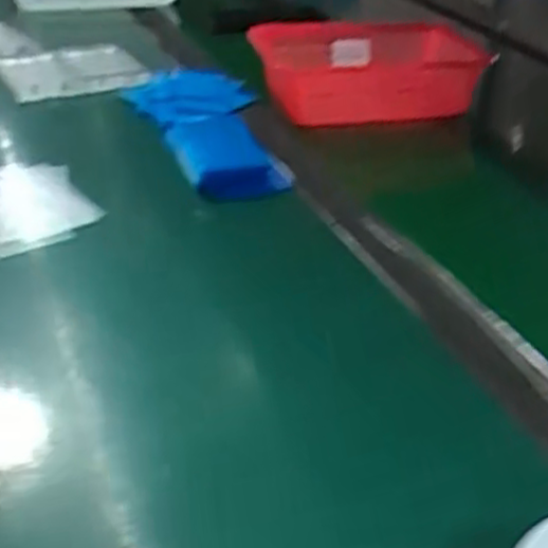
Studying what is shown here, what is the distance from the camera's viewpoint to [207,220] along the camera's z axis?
0.615 m

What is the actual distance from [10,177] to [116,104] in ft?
0.663

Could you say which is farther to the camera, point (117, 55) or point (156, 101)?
point (117, 55)

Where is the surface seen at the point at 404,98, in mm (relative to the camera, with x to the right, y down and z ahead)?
(133, -175, 805)

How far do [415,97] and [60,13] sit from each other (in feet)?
1.817

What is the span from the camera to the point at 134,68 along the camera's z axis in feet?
2.964

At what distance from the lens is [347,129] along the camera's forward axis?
2.636 feet

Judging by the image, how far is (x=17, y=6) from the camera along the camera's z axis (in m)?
1.182

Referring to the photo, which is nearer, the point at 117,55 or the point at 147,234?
the point at 147,234

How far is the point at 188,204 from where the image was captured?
0.629m

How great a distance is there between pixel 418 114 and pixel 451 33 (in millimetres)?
122

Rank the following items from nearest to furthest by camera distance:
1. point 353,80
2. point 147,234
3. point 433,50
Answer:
point 147,234 < point 353,80 < point 433,50

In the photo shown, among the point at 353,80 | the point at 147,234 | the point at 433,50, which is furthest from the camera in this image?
the point at 433,50

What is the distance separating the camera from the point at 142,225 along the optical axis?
625 millimetres

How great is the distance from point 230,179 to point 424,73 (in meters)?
0.256

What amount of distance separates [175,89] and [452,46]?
12.21 inches

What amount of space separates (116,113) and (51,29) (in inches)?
14.70

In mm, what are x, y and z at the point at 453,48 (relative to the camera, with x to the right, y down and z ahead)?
(201, -251, 892)

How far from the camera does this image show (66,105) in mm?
859

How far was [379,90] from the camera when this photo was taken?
0.795m

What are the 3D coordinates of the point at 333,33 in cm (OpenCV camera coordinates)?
(6.7, -26.1, 88.6)

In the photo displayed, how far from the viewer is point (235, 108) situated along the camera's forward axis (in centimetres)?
83.4
